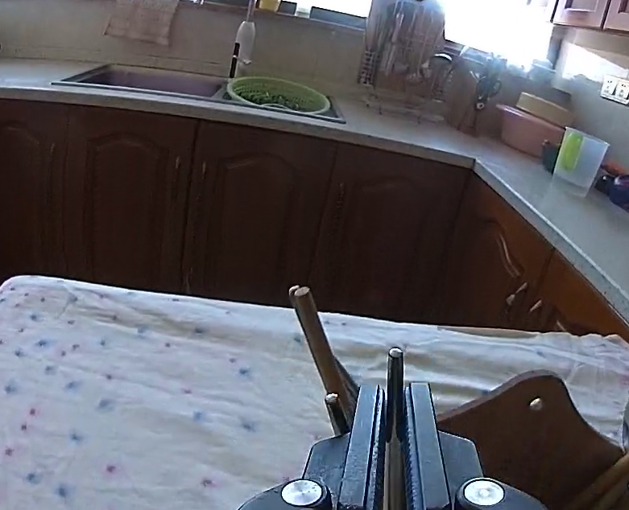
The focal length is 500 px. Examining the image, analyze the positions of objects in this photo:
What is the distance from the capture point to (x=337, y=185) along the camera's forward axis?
1256 mm

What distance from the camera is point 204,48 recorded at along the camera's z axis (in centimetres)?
155.1

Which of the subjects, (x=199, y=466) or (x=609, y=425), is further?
(x=609, y=425)

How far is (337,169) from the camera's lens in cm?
123.6

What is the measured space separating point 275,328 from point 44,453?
256 millimetres

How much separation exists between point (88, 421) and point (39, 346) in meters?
0.105

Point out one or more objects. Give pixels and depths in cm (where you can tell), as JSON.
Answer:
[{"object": "sink", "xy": [146, 80]}, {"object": "dark chopstick", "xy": [394, 380]}, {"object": "cloth-covered table", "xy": [90, 428], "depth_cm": 33.5}]

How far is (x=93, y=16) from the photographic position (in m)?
1.486

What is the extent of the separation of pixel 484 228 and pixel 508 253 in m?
0.143

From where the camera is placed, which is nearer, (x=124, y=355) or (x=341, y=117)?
(x=124, y=355)

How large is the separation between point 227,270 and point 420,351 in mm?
921

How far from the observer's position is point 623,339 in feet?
1.933

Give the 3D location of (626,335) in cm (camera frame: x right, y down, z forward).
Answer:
(44.5, 11.6, 60.7)

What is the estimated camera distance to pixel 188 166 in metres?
1.210

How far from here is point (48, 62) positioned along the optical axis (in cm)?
144.5

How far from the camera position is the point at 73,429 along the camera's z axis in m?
0.330

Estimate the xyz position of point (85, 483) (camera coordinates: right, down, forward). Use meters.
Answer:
(-0.162, 0.152, 0.290)

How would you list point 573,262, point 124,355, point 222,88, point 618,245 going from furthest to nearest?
point 222,88, point 618,245, point 573,262, point 124,355
